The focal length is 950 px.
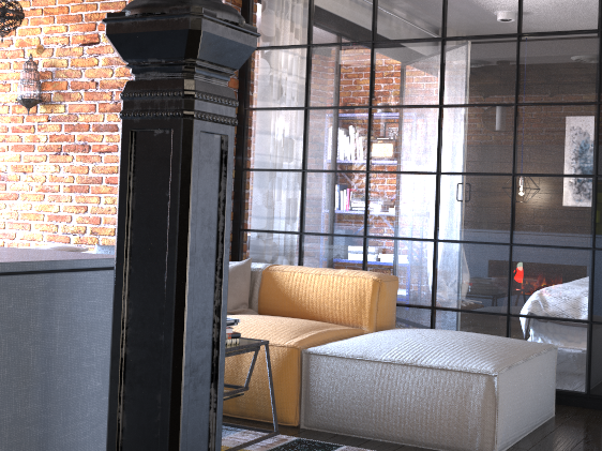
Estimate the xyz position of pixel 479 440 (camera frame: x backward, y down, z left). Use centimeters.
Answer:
(-379, 85, -71)

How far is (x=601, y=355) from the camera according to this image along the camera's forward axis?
4855mm

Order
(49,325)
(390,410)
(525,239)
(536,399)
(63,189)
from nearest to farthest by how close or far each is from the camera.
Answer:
1. (49,325)
2. (390,410)
3. (536,399)
4. (525,239)
5. (63,189)

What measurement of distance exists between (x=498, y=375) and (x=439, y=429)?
1.09ft

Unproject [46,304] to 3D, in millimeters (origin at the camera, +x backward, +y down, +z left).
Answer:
(-1738, 144, 463)

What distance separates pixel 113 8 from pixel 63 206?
134 centimetres

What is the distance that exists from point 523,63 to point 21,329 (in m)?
3.90

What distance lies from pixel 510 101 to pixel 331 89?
3.56 feet

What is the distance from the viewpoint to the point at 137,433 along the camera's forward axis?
5.22ft

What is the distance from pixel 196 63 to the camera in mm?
1550

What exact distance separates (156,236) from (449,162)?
384cm

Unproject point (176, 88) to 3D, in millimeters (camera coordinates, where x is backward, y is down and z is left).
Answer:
(-1550, -225, 204)

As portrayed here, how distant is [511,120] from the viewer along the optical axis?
5.08 metres

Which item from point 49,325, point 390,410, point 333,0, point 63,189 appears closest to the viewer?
point 49,325

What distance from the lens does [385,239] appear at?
5.42 m

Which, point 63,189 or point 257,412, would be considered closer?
point 257,412

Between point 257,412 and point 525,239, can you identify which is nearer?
point 257,412

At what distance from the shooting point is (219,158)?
5.36 feet

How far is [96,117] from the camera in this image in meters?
6.17

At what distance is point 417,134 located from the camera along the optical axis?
17.5ft

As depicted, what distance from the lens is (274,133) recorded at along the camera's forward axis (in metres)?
5.78

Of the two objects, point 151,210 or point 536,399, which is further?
point 536,399

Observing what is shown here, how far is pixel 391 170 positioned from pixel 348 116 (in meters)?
0.43
